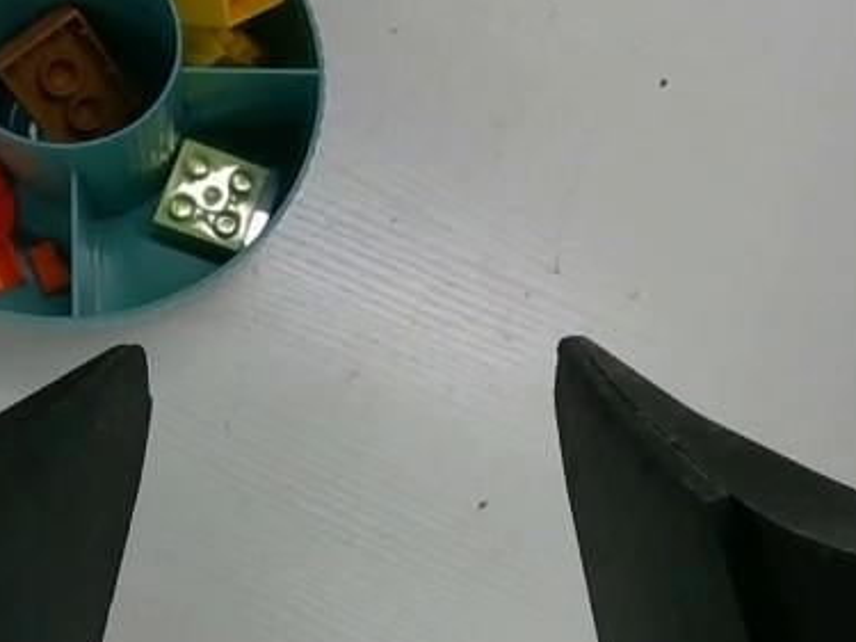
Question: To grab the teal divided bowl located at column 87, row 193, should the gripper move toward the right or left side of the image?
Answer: left

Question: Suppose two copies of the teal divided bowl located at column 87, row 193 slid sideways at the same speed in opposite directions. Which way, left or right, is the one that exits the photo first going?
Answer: left

